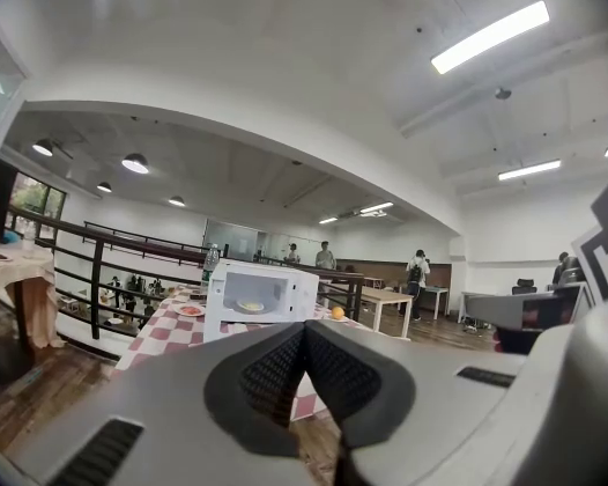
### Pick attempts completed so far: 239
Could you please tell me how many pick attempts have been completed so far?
So far, 239 pick attempts have been completed.

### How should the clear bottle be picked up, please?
Please grip it gently around its body and keep it upright so that it doesn't get crushed or tip over.

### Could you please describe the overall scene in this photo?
The photo shows a large indoor room with white walls, bright ceiling lights and a wooden floor, seen past a gripper in the foreground. A checked tablecloth covers a nearby table, and dark railings run along the left side. Several people, desks and tables can be seen in the background.

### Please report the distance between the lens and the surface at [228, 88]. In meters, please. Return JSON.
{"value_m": 1.27}

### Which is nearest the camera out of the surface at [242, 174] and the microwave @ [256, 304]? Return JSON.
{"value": "microwave @ [256, 304]"}

